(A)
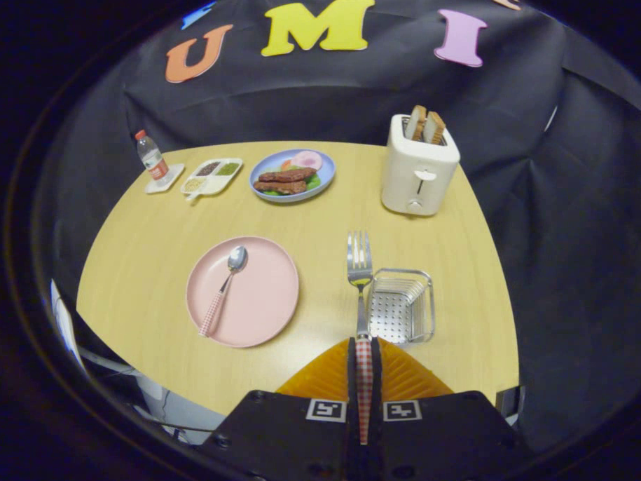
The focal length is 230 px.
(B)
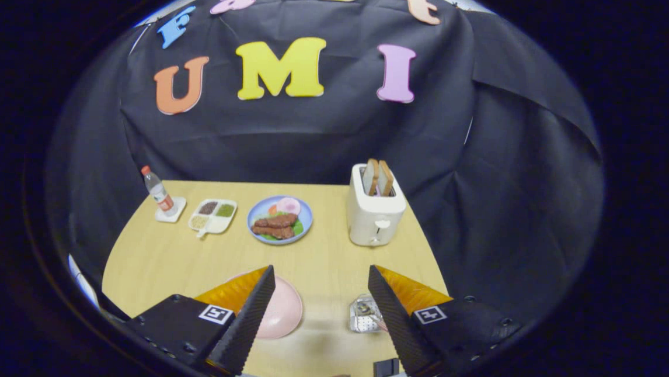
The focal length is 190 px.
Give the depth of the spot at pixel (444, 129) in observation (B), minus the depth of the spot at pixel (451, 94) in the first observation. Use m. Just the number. 0.229
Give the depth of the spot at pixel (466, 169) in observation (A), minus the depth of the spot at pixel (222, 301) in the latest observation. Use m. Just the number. 0.615
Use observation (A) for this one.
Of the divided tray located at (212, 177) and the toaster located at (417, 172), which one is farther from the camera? divided tray
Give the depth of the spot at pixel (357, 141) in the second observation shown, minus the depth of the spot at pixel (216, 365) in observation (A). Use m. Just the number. 0.468
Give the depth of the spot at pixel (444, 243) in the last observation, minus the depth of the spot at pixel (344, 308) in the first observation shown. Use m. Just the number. 0.616
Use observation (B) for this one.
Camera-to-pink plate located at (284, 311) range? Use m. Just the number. 0.314
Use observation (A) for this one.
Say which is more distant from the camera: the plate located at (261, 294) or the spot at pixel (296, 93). spot at pixel (296, 93)
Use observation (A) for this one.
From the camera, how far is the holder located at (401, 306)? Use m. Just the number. 0.310
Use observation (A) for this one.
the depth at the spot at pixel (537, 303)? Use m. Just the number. 0.571
